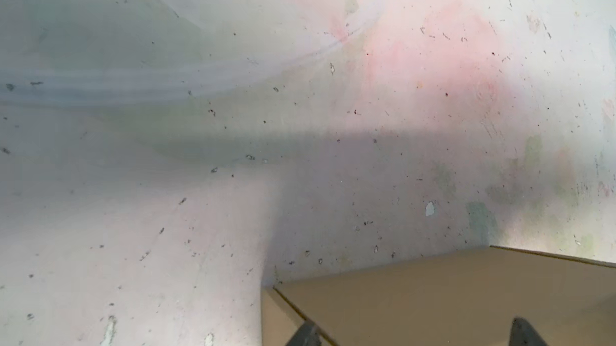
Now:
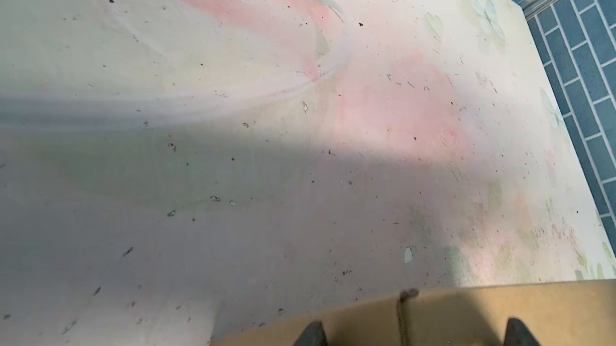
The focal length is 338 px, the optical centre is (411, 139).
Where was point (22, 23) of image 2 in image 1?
[86, 10]
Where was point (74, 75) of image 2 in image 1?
[130, 53]
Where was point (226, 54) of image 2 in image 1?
[257, 21]
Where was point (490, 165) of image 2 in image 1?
[531, 119]
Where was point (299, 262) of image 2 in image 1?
[325, 211]
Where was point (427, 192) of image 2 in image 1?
[455, 149]
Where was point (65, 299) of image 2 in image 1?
[139, 235]
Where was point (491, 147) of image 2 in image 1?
[535, 99]
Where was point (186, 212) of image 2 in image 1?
[227, 168]
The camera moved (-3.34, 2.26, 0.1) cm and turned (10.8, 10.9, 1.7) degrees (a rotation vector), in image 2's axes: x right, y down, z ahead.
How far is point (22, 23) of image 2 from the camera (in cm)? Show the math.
Match in image 1: (86, 10)
Lens distortion: small, but non-square pixels can throw off triangulation
Depth by eye ≈ 16.0 cm
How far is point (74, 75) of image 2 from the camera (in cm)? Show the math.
Match in image 1: (130, 53)
Lens distortion: small
Corrected for the turn = (130, 53) rotated by (-10.8, -10.9, -1.7) degrees = (9, 119)
Shift in x = 9 - 74 = -65 px
Pixels from centre = 9 - 411 = -402 px
Depth = (focal length · move right - pixels from centre · move ahead) / shift = (338 · (-3.34) - (-402) · 0.1) / (-65) = (-1128.92 - (-40.2)) / (-65) = -1088.72 / (-65) = 16.7 cm
